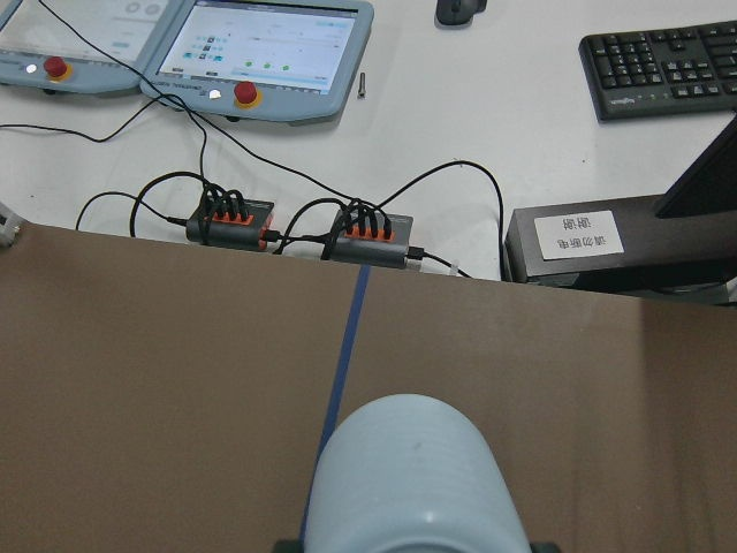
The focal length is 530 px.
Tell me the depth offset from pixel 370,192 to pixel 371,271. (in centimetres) Approx. -16.1 cm
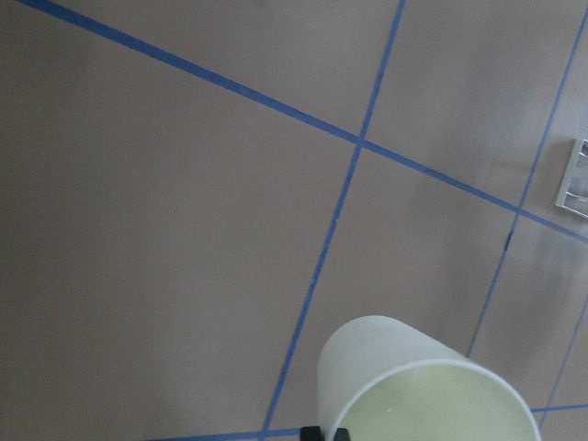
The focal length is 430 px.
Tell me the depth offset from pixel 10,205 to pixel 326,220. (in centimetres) Approx. 17.8 cm
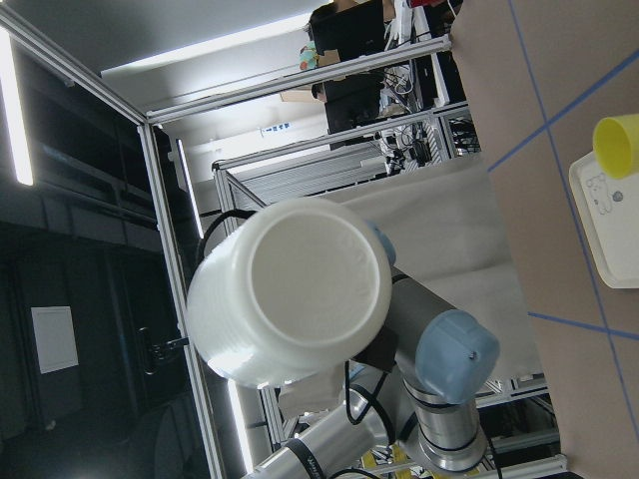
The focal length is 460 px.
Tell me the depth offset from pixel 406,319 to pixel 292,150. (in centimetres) Approx. 152.8 cm
